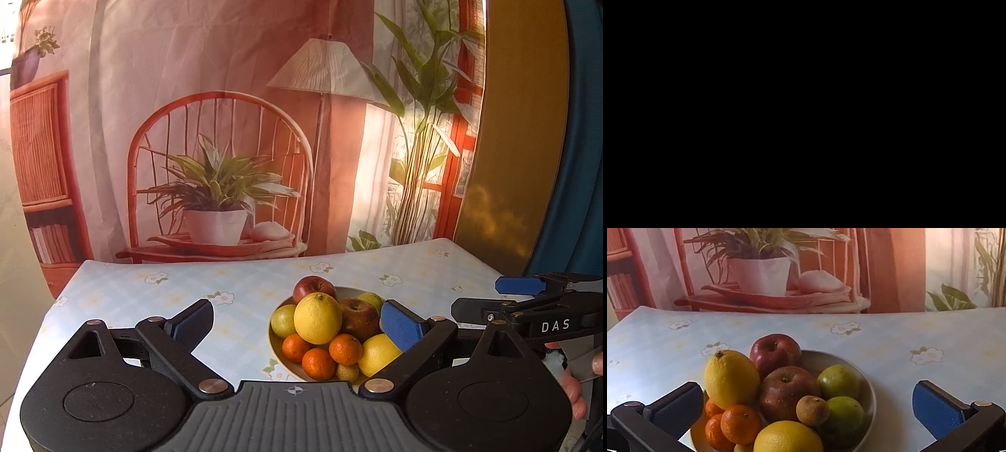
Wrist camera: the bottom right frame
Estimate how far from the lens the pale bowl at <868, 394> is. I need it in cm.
about 32 cm
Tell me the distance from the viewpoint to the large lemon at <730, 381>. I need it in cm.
about 28 cm
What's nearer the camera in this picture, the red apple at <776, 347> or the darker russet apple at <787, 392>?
the darker russet apple
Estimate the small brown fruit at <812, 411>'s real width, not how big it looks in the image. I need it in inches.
about 1 in
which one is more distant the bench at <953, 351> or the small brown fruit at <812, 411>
the bench
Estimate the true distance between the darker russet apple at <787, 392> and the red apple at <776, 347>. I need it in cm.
about 8 cm
